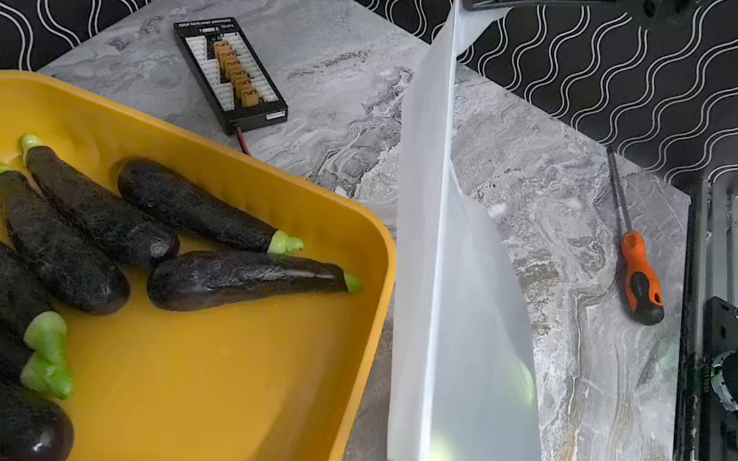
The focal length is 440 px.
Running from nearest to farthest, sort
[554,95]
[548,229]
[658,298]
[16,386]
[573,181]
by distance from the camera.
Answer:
1. [16,386]
2. [658,298]
3. [548,229]
4. [573,181]
5. [554,95]

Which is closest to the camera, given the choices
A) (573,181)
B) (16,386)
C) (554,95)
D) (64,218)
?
(16,386)

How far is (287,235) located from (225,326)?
0.09 m

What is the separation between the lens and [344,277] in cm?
39.2

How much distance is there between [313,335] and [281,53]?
33.7cm

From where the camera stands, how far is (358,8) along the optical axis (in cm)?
63.7

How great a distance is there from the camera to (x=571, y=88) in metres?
0.61

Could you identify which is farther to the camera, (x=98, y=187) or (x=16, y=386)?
(x=98, y=187)

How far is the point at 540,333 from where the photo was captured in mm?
419

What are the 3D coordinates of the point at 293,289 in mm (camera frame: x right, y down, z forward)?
(-61, 47, 378)

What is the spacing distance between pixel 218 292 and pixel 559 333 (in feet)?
1.05

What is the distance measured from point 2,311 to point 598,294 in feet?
1.66

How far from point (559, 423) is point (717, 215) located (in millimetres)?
405

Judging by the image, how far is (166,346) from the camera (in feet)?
1.16

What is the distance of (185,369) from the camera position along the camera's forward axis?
34.8 cm

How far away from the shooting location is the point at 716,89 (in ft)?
1.68

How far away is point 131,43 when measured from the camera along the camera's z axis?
20.30 inches

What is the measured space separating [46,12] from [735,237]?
0.84m

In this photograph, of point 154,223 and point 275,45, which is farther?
point 275,45

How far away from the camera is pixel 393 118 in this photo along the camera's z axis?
1.761ft

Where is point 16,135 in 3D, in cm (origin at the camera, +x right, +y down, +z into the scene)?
(-28.3, -7.1, 40.1)

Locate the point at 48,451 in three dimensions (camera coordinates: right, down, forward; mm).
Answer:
(-188, 124, 281)

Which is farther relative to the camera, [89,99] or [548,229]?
[548,229]
